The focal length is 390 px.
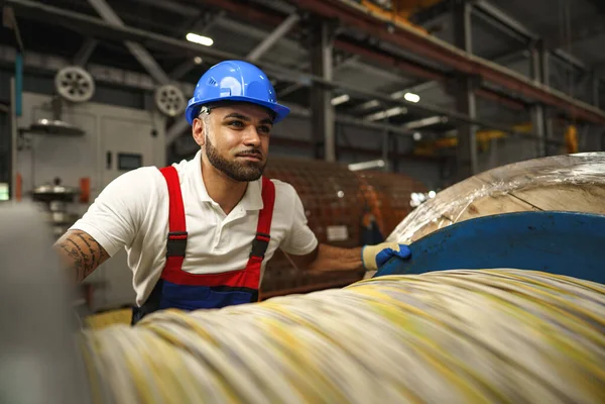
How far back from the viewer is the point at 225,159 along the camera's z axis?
1.56 meters

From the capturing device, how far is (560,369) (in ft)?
1.60

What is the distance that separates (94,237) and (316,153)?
10.8ft

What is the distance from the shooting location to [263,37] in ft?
21.1

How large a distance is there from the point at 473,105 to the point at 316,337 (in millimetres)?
6431

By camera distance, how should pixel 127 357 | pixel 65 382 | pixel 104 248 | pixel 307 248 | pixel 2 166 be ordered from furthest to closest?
pixel 2 166 > pixel 307 248 > pixel 104 248 > pixel 127 357 > pixel 65 382

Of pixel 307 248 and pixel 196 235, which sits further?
pixel 307 248

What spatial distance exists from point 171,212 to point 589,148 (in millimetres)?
9881

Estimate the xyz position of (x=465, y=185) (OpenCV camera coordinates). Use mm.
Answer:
(593, -61, 1415)

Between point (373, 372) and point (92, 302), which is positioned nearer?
point (373, 372)

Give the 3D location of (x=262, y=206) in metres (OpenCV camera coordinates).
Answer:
(-0.17, 0.02, 1.65)

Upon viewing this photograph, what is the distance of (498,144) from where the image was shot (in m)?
10.4

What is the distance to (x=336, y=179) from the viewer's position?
11.5ft

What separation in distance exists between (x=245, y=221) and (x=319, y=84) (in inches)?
116

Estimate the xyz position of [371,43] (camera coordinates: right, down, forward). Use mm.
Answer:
(1021, -2332, 5746)

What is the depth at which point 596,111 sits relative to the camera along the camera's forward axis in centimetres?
788

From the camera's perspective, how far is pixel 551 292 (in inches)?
24.4

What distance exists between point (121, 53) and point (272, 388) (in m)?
7.43

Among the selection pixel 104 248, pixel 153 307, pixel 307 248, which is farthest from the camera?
pixel 307 248

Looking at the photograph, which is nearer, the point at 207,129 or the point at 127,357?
the point at 127,357

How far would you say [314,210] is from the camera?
319 cm

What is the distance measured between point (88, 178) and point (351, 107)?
27.1 feet

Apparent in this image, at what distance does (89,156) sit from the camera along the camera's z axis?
3.74 m
